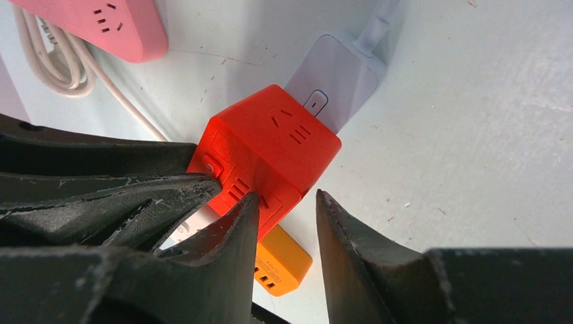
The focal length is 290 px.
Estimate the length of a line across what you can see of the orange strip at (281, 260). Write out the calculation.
Real span ≈ 5.7 cm
Edge pixels: (259, 283), (298, 244)
Apparent span = √((298 − 259)² + (283 − 244)²) = 55 px
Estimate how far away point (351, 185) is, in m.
0.224
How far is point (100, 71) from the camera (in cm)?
27.4
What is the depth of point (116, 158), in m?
0.148
